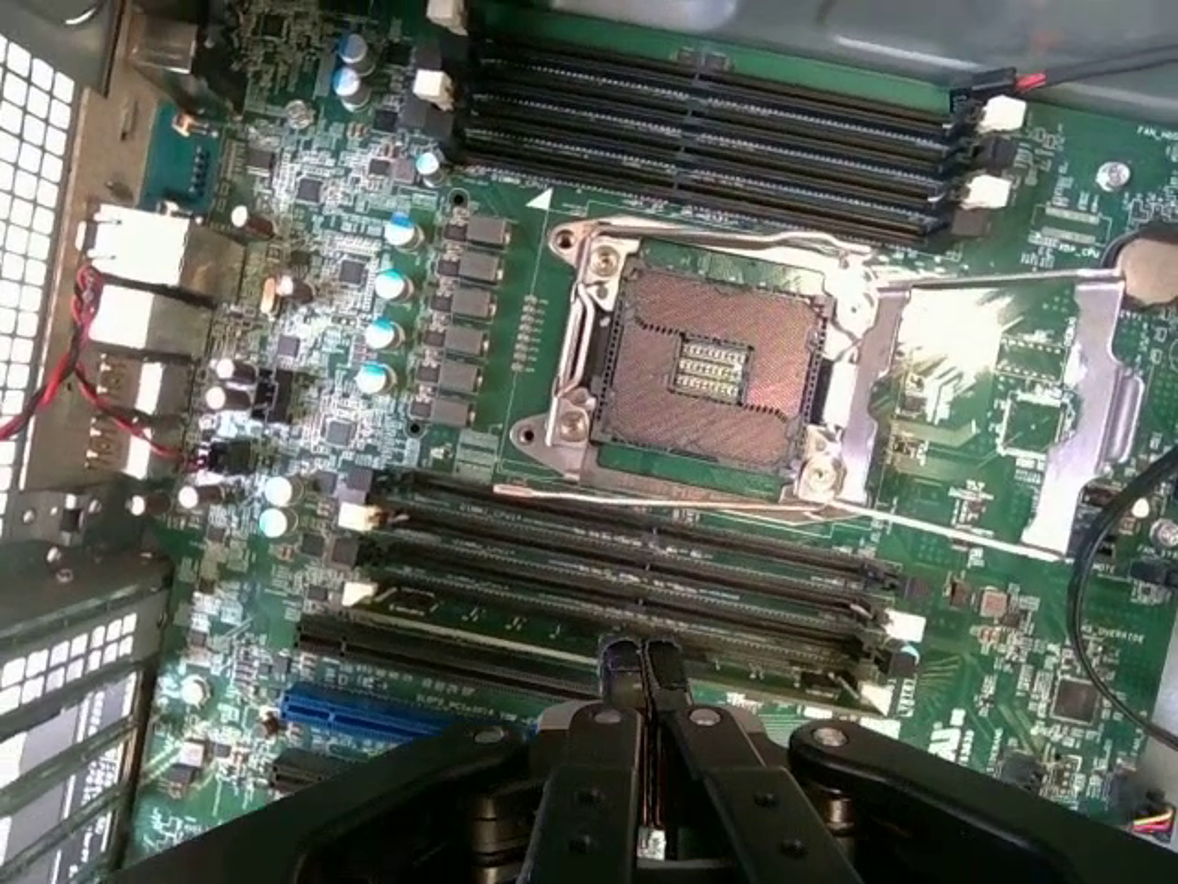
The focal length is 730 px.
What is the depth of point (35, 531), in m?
0.18
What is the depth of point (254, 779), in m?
0.21
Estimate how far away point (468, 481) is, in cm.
20.4
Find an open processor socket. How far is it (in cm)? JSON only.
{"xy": [711, 358], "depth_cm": 20.2}
